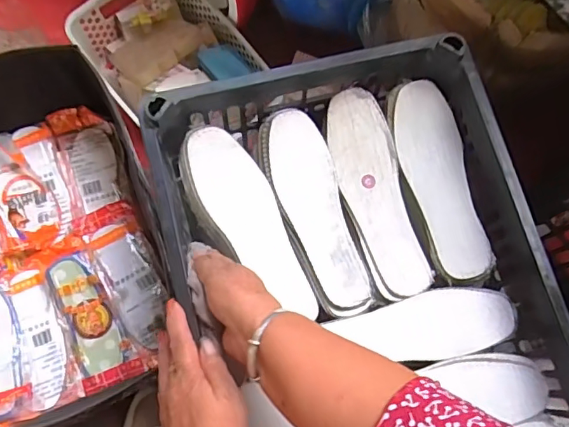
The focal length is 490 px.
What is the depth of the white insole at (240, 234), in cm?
50.9
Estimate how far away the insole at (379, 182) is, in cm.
53.8
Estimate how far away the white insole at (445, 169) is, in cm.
53.7
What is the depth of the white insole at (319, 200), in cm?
53.1
